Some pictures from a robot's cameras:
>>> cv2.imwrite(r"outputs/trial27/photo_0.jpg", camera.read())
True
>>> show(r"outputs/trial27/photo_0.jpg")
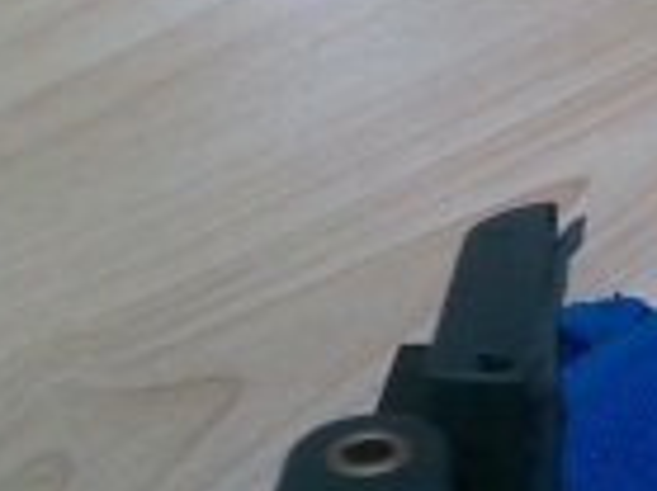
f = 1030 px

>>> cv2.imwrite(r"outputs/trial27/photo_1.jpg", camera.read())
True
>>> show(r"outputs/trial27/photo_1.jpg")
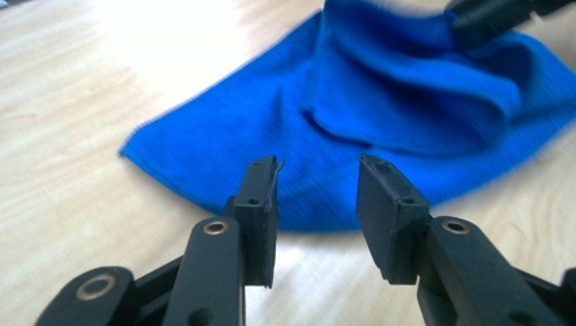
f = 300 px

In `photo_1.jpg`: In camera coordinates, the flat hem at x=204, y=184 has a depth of 0.163 meters.
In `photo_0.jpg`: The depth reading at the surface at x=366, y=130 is 0.193 meters.
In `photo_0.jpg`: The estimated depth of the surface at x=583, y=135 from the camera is 0.193 meters.
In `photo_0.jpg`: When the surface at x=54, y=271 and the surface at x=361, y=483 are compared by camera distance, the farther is the surface at x=54, y=271.
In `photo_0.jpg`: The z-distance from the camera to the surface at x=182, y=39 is 0.203 meters.
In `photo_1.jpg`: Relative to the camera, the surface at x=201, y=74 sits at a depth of 0.234 meters.
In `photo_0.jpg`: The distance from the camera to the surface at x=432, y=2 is 0.211 meters.
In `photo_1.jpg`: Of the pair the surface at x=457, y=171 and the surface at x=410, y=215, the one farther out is the surface at x=457, y=171.
